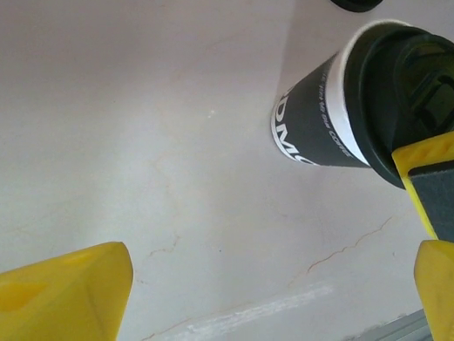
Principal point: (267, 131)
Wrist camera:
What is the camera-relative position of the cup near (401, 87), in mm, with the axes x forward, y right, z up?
(162, 64, 21)
